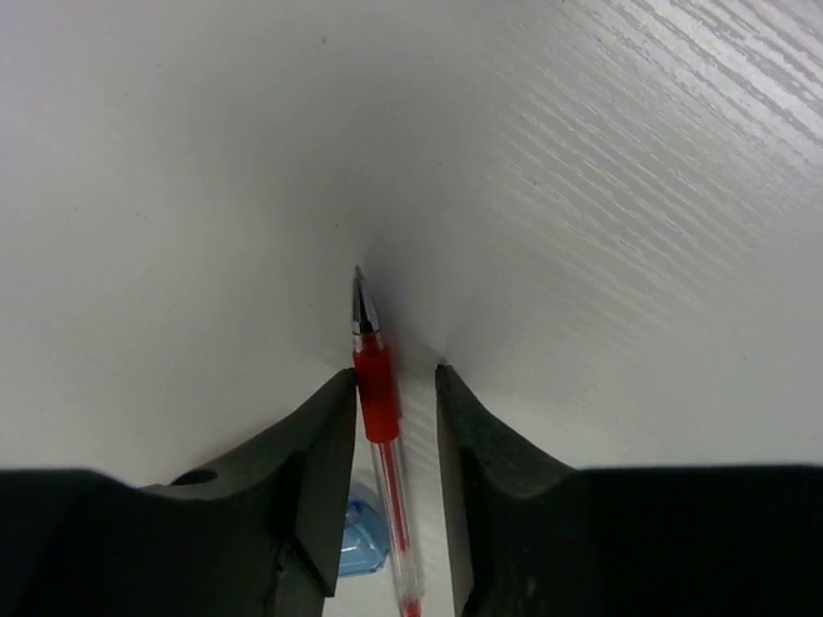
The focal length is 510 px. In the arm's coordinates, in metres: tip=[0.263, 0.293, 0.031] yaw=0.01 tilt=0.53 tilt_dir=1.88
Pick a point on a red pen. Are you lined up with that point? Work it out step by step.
Red pen: at (373, 359)
Spot straight below the gripper: (396, 377)
Gap right in the image: about -0.006 m
Gap up in the image: about 0.007 m
Image right, in the arm's axes = (cos(yaw), sin(yaw)) = (cos(0.01), sin(0.01)) = (1.000, 0.010)
Image up, in the arm's axes = (-sin(yaw), cos(yaw)) = (-0.010, 1.000)
Move = gap right * image right + gap up * image up = -0.006 * (1.000, 0.010) + 0.007 * (-0.010, 1.000) = (-0.006, 0.007) m
Target = tip + move = (0.263, 0.293) + (-0.006, 0.007) = (0.257, 0.300) m
Length of the move = sqrt((-0.006)^2 + 0.007^2) = 0.009 m
Lined up (within 0.02 m)? 0.009 < 0.02, so yes
